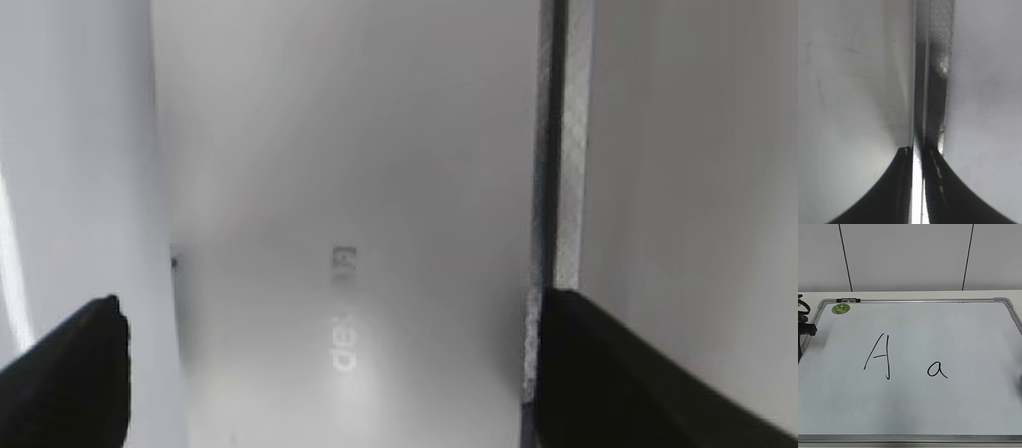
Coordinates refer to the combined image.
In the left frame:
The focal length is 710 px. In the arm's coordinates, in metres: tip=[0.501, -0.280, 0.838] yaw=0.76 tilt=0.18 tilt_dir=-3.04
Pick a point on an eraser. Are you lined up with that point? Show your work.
Eraser: at (348, 205)
Spot straight below the gripper: (331, 333)
Offset right in the picture ≈ 0.003 m
Offset up in the picture ≈ 0.023 m
Picture right, in the arm's axes = (cos(yaw), sin(yaw)) = (cos(0.76), sin(0.76)) = (0.725, 0.689)
Picture up, in the arm's axes = (-sin(yaw), cos(yaw)) = (-0.689, 0.725)
Move = offset right * picture right + offset up * picture up = 0.003 * (0.725, 0.689) + 0.023 * (-0.689, 0.725) = (-0.014, 0.019) m
New position = tip + move = (0.501, -0.280) + (-0.014, 0.019) = (0.487, -0.261) m
Length of the move = sqrt((-0.014)^2 + 0.019^2) = 0.024 m
Lined up (within 0.02 m)? 0.024 >= 0.02, so no
